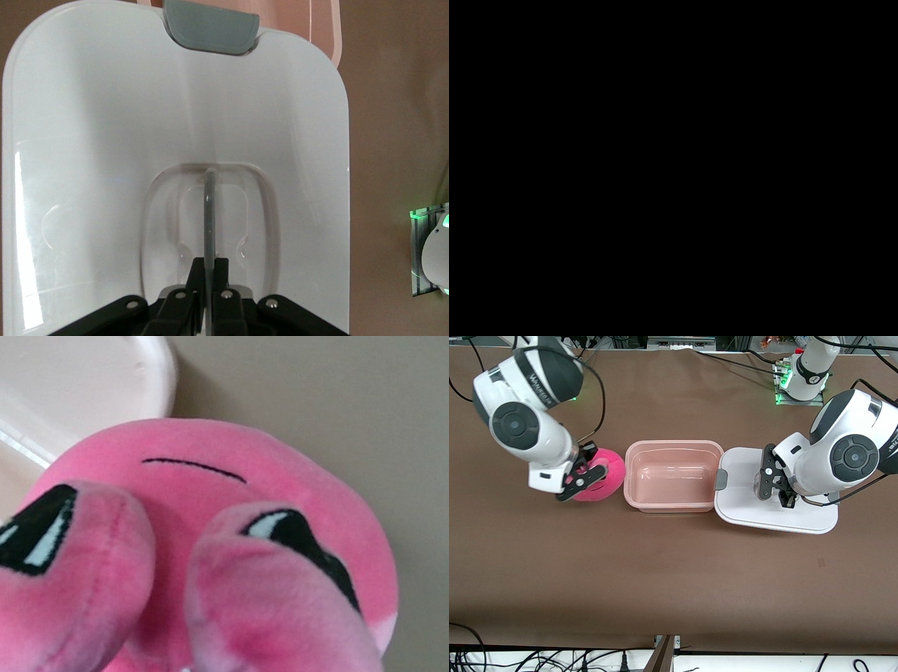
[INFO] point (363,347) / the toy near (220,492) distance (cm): 30
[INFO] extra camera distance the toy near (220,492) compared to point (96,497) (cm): 3
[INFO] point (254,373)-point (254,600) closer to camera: point (254,600)
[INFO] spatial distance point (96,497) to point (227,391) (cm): 31
